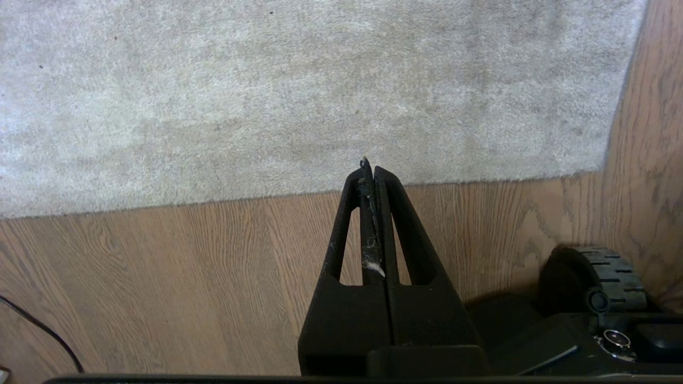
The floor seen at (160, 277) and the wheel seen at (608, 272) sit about 66.8 cm from each other.
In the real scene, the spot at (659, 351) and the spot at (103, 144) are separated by 70.0 cm, point to point.
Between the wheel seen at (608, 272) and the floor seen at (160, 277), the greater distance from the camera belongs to the floor.
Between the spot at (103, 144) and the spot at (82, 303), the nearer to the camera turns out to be the spot at (103, 144).
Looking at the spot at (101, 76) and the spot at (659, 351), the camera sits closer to the spot at (659, 351).
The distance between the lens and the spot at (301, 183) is 50.0 cm.
